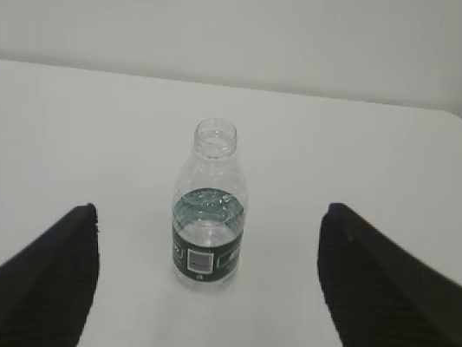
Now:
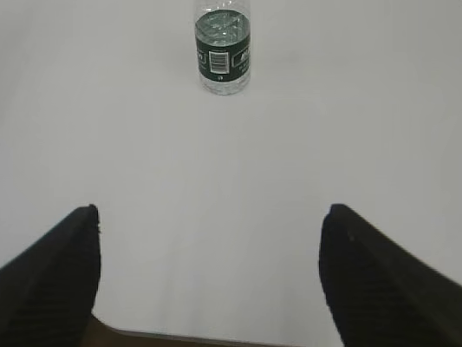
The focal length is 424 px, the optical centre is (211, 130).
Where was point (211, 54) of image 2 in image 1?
[190, 252]
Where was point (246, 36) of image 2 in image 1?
[239, 234]
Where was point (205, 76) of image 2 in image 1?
[181, 271]
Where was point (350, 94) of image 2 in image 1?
hidden
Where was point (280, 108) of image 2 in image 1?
[275, 326]
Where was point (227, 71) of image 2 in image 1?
[210, 271]
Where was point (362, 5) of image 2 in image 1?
[373, 177]
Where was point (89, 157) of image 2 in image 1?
out of view
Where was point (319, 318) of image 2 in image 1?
out of view
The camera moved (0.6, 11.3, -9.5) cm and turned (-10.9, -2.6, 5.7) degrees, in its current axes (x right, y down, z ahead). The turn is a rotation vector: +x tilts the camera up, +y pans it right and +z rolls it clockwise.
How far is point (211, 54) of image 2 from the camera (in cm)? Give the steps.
Same point in image 1: (190, 252)
Lens distortion: small
With the camera's turn undone = (190, 252) rotated by (10.9, 2.6, -5.7) degrees = (218, 169)
Shift in y = 169 - 54 = 115 px
Pixels from centre = 169 - 130 = 39 px
Depth = (focal length × move down - pixels from centre × move ahead) / shift = (424 × 11.3 - 39 × (-9.5)) / 115 = (4791.2 - (-370.5)) / 115 = 5161.7 / 115 = 44.9 cm
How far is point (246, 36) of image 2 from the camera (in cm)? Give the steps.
Same point in image 1: (239, 234)
Lens distortion: small
With the camera's turn undone = (239, 234) rotated by (10.9, 2.6, -5.7) degrees = (263, 148)
Shift in y = 148 - 36 = 112 px
Pixels from centre = 148 - 130 = 18 px
Depth = (focal length × move down - pixels from centre × move ahead) / shift = (424 × 11.3 - 18 × (-9.5)) / 112 = (4791.2 - (-171)) / 112 = 4962.2 / 112 = 44.3 cm
